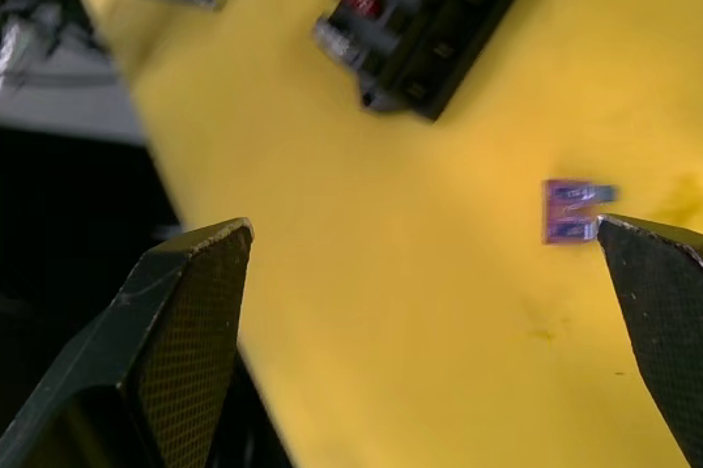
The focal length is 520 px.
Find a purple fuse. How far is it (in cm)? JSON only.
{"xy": [570, 212], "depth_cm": 14.3}
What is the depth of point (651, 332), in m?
0.084
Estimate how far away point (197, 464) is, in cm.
7.2
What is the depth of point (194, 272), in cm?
7.2
